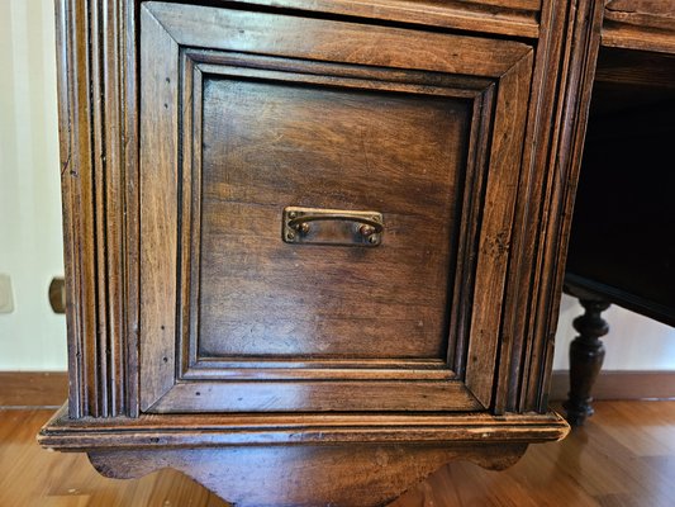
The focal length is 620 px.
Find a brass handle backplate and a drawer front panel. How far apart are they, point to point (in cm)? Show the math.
Brass handle backplate: at (332, 227), depth ≈ 54.8 cm
Drawer front panel: at (338, 176), depth ≈ 54.3 cm
Gap in the image plane ≈ 4.5 cm
Depth gap = 54.8 - 54.3 = 0.5 cm
Straight-line distance = sqrt(gap in the image plane^2 + depth gap^2) = sqrt(4.5^2 + 0.5^2) = 4.5 cm
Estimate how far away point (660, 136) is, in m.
0.78
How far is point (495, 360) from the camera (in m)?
0.58
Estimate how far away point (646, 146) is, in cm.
80.4
